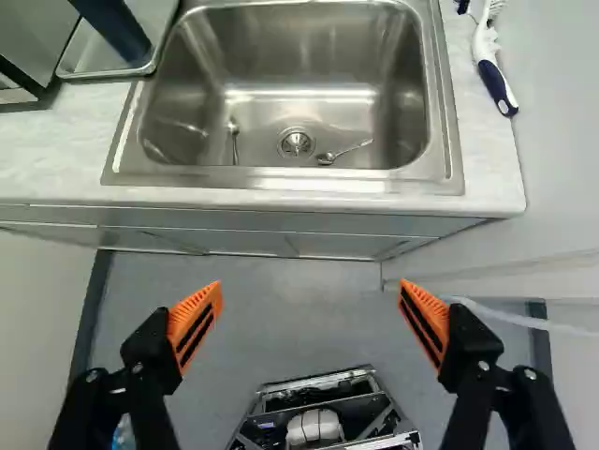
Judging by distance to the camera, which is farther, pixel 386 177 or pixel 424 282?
pixel 424 282

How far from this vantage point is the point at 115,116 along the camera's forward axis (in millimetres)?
436

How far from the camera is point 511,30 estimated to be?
0.386 metres

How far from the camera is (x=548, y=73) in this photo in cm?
31.4

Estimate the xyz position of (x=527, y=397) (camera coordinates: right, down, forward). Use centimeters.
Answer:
(9.1, 6.8, 9.0)

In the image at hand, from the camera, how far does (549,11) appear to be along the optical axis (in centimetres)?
30.7

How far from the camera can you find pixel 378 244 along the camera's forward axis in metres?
0.692

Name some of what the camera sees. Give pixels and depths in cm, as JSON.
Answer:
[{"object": "cup", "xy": [114, 29], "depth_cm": 40.4}, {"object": "tray", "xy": [102, 71], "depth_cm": 45.3}]

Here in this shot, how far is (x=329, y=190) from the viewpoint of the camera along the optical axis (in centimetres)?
37.3

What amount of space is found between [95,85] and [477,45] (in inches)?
30.10

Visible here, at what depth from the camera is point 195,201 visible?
0.390m

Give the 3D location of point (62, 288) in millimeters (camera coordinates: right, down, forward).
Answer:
(-1194, 261, 1056)

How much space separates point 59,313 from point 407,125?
1.631 metres

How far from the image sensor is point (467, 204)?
14.00 inches

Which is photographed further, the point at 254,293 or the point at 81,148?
the point at 254,293

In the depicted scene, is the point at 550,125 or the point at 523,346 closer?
the point at 550,125

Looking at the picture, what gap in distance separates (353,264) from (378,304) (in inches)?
9.28

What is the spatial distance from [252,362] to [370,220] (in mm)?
1037
